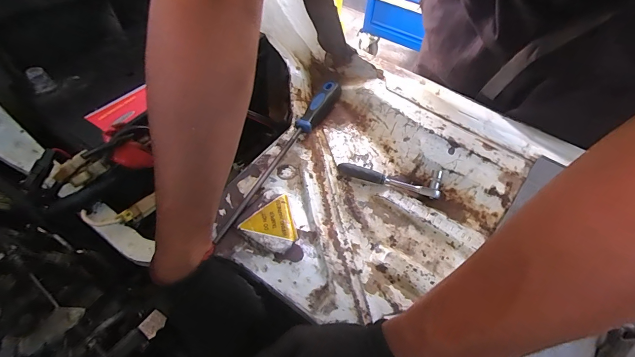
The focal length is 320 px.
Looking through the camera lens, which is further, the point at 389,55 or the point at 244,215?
the point at 389,55

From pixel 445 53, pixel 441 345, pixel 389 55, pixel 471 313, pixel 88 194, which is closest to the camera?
pixel 471 313

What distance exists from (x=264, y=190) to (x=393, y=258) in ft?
0.57

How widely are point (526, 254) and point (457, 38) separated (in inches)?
16.20

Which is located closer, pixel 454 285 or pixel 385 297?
pixel 454 285

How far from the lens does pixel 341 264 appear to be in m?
0.34

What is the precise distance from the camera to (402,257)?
35.6 centimetres

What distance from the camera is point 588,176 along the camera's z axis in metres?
0.15

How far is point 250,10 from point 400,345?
0.28 meters

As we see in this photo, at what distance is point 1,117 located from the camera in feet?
1.05

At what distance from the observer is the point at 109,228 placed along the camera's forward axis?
0.32m

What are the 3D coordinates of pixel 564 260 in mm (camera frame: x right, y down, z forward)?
(116, 38, 151)

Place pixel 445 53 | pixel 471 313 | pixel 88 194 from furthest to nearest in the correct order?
pixel 445 53 → pixel 88 194 → pixel 471 313

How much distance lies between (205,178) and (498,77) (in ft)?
1.34

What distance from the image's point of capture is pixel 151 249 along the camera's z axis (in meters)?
0.33

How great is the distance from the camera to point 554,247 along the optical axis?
0.15 m

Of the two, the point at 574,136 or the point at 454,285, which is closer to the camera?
the point at 454,285

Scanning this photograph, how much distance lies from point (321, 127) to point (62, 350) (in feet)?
1.22

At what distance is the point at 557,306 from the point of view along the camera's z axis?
16.2 cm

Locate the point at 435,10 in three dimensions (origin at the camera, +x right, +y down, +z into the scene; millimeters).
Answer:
(183, -260, 497)

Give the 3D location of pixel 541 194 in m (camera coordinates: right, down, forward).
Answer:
(0.123, 0.009, 0.177)

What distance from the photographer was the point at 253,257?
339 mm

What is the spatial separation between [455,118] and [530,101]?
95mm
